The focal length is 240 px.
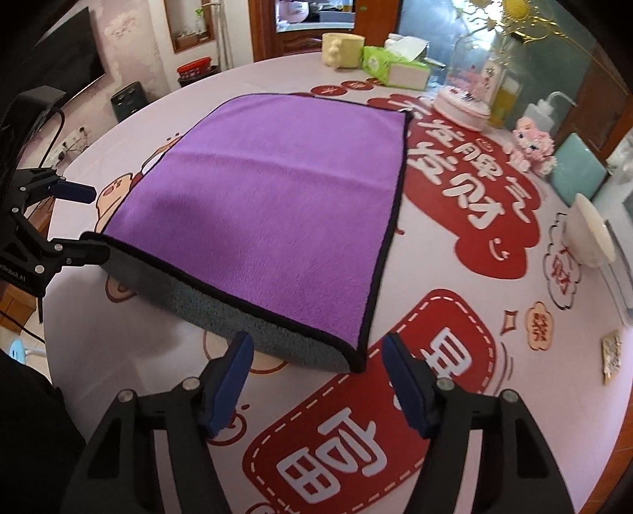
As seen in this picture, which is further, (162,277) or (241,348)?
(162,277)

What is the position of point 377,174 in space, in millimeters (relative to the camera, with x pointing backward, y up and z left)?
(-225, 98, -60)

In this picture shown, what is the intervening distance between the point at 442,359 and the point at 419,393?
4.07 inches

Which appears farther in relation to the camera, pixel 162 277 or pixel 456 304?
pixel 456 304

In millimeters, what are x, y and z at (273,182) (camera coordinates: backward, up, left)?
(-216, 85, 42)

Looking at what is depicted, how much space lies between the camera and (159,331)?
15.7 cm

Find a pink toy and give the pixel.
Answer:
[533,146]

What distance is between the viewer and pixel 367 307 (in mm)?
168

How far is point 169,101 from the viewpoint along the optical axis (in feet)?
1.141

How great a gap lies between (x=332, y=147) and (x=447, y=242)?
156 mm

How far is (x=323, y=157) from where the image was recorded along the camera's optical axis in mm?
233

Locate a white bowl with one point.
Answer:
(594,233)

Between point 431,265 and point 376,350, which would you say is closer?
point 376,350

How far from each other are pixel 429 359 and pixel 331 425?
0.084 metres

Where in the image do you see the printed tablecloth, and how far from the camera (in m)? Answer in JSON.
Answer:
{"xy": [454, 221], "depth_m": 0.210}

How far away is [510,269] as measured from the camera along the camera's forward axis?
0.616 ft

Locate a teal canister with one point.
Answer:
[577,169]

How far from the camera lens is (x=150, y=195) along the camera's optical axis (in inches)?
8.36

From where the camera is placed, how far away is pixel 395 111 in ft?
0.944

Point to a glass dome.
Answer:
(470, 91)

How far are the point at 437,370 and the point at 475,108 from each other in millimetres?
405

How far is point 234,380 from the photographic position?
0.086m
